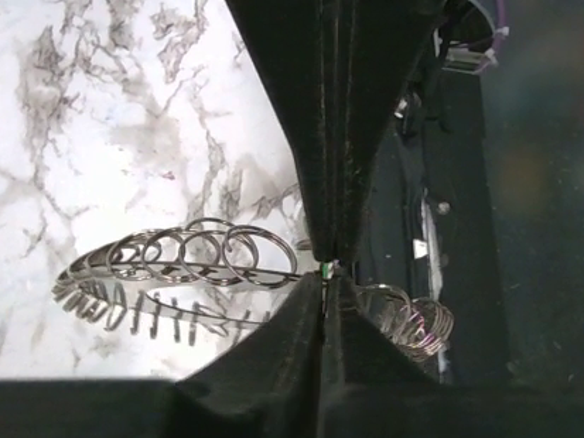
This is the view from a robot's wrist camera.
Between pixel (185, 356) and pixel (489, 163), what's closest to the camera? pixel (185, 356)
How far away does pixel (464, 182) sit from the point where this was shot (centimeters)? 47.0 centimetres
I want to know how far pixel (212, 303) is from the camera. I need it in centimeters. 40.5 centimetres
